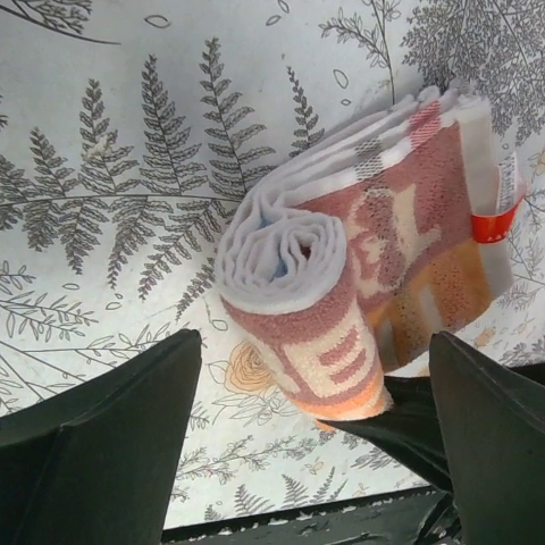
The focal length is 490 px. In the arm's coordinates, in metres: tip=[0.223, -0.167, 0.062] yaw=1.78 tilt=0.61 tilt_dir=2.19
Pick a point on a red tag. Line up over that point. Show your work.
Red tag: at (492, 226)
Where the gripper would land: (293, 318)
Offset right in the picture ≈ 0.119 m
Offset up in the picture ≈ -0.014 m, after correcting for the viewing angle (in raw pixels, the point is above the landing spot)
Picture right, in the arm's axes = (cos(yaw), sin(yaw)) = (cos(1.78), sin(1.78)) = (-0.208, 0.978)
Picture up, in the arm's axes = (-sin(yaw), cos(yaw)) = (-0.978, -0.208)
Move = offset right × picture right + offset up × picture up = 0.119 × (-0.208, 0.978) + (-0.014) × (-0.978, -0.208) = (-0.011, 0.119) m
Target = tip + move = (0.223, -0.167) + (-0.011, 0.119) = (0.212, -0.048) m
Distance to move = √((-0.011)² + 0.119²) = 0.120 m
Lined up before the move (within 0.02 m)? 0.120 ≥ 0.02, so no
